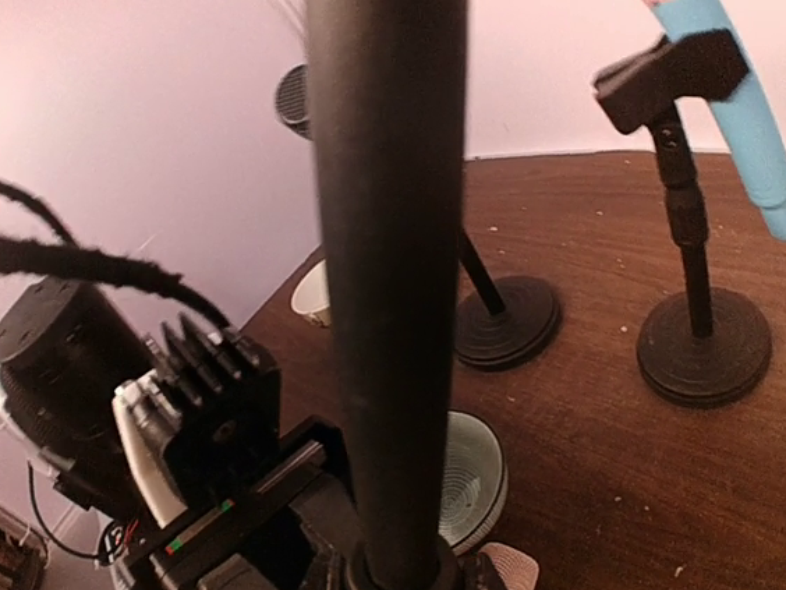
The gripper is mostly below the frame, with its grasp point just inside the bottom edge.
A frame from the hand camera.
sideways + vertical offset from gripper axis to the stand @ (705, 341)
8.7 inches right, then 1.8 inches down
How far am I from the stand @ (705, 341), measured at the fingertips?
~12.0 inches
